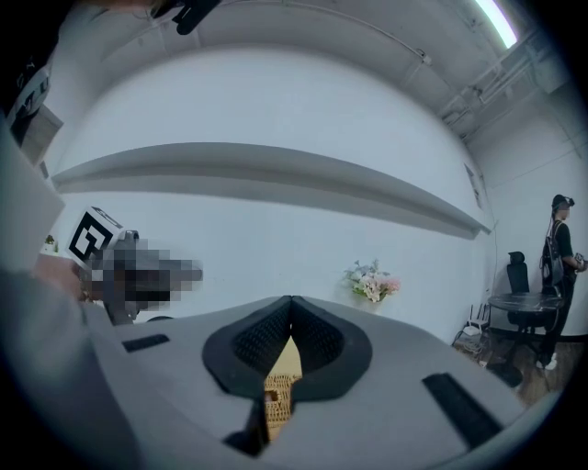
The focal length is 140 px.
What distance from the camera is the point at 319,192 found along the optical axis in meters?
0.637

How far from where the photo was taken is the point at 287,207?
1.958 ft

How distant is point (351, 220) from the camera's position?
0.643m

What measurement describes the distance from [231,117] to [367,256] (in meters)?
0.883

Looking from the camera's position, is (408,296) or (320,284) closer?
(320,284)

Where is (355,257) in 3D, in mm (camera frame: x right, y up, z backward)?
(283, -121, -614)

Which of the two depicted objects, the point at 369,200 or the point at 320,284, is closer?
the point at 320,284

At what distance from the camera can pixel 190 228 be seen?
51.2 cm

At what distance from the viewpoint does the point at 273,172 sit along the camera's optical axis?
0.612m

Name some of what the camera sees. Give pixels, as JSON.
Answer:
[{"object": "box", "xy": [277, 396]}]

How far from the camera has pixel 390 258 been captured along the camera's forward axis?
65.1cm

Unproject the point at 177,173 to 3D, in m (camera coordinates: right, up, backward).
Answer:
(-0.576, 0.285, -0.532)

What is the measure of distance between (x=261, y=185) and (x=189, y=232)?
0.374m

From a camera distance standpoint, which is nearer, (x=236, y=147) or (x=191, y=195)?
(x=236, y=147)

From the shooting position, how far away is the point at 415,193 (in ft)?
2.055

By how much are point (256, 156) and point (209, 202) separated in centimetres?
28.5

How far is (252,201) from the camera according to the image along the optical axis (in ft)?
1.887

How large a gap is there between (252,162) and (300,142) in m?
0.223
